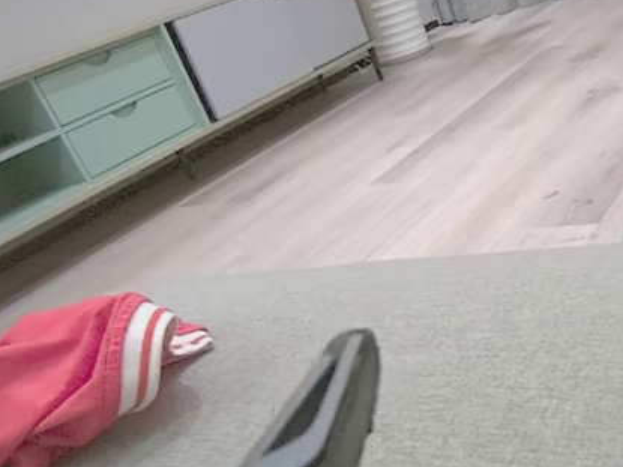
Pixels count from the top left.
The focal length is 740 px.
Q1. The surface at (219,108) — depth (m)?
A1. 2.509 m

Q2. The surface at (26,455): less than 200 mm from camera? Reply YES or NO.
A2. NO

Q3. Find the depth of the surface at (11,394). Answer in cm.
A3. 35.3 cm

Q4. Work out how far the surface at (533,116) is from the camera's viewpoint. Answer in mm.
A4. 1938 mm

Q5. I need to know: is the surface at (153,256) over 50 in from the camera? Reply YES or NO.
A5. YES

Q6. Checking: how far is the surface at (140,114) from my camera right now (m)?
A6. 2.347 m

